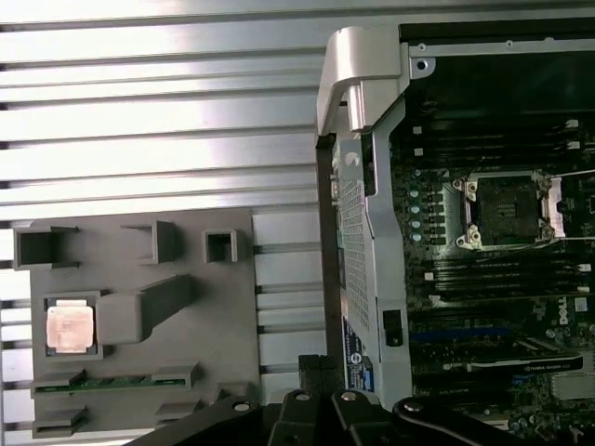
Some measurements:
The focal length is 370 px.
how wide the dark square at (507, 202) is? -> ~6.0 centimeters
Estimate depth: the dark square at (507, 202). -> ~35.1 centimeters
